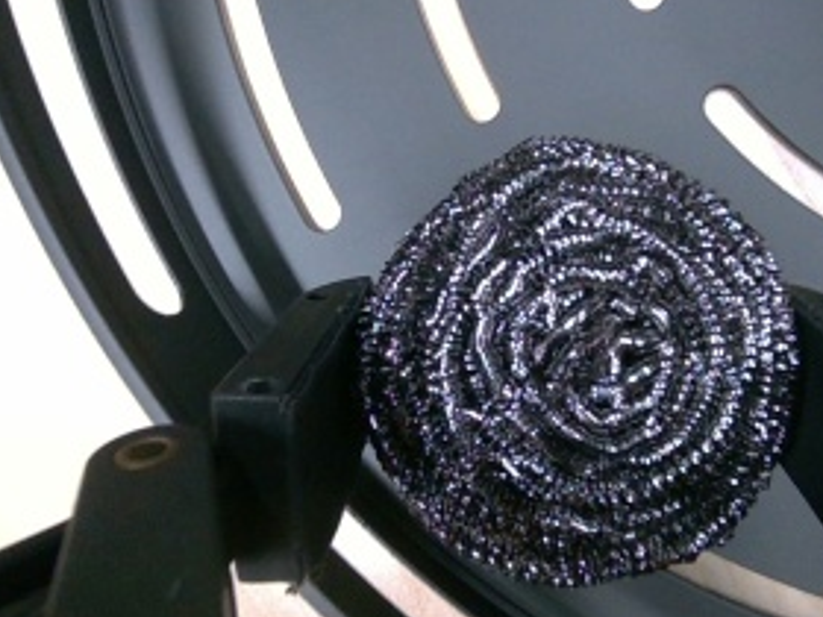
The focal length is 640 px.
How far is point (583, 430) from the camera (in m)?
0.069
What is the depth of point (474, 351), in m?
0.071
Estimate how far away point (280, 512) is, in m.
0.067
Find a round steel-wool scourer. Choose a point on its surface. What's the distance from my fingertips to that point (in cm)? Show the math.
Where the fingertips would meet: at (552, 310), depth ≈ 11.2 cm
Round steel-wool scourer: at (577, 371), depth ≈ 6.9 cm
Ahead = object depth - fingertip depth = 6.9 - 11.2 = -4.3 cm
Right of the fingertips ≈ -0.1 cm
Down from the fingertips ≈ 0.4 cm
Total distance = √(ahead² + right² + down²) = √((-4.3)² + (-0.1)² + 0.4²) = 4.3 cm
